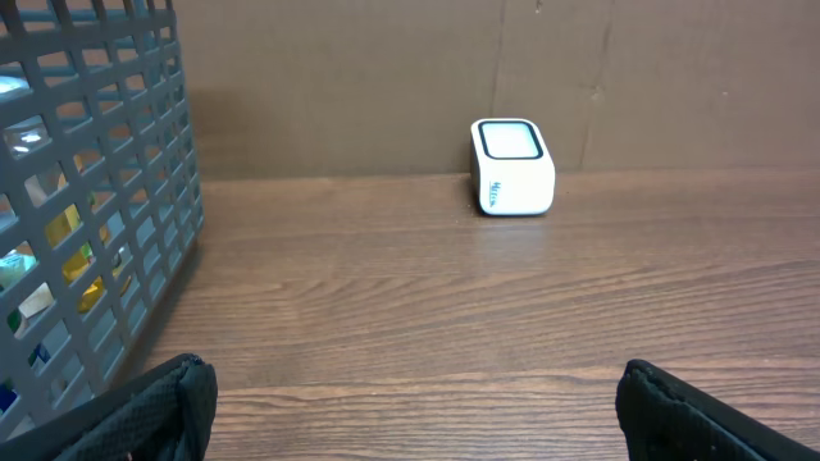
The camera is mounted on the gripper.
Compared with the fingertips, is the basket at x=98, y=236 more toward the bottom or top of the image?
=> top
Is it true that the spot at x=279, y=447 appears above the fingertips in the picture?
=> no
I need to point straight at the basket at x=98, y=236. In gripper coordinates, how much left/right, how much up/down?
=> left: 6.9 in, down: 1.3 in
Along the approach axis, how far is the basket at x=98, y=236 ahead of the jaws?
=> approx. 5.3 in
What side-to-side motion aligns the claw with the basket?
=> left: 6.9 in
